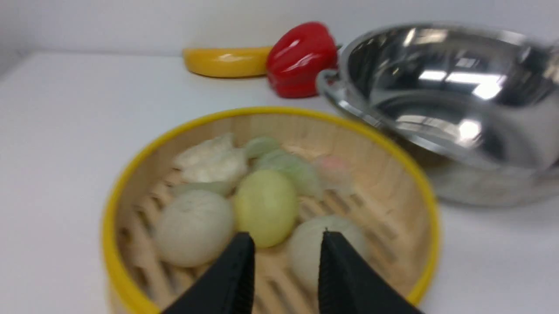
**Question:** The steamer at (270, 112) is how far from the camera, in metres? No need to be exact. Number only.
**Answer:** 0.36

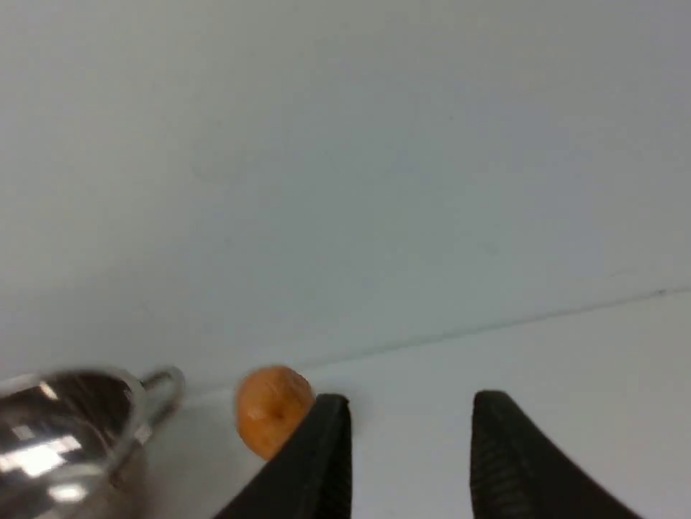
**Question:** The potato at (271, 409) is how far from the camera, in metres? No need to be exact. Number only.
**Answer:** 0.47

